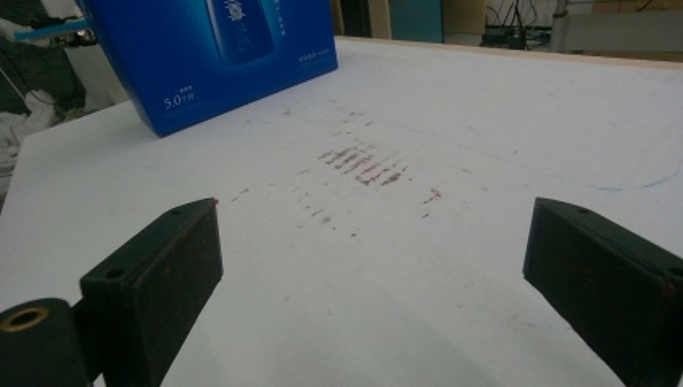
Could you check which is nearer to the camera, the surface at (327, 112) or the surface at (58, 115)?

The surface at (327, 112)

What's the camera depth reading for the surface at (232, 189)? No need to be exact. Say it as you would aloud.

Two hundred sixty-one millimetres

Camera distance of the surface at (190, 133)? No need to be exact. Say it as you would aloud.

Three hundred seventy-four millimetres

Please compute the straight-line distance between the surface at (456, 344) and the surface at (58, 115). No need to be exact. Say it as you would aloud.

Three thousand one hundred eighty-two millimetres

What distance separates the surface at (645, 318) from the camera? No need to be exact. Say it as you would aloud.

Sixty-five millimetres

